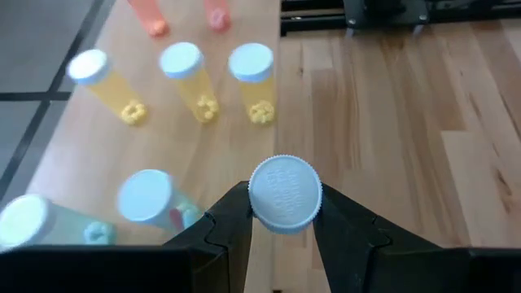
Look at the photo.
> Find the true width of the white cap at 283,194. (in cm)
That'd be about 2.7 centimeters.
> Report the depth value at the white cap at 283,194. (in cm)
That's 9.0 centimeters.
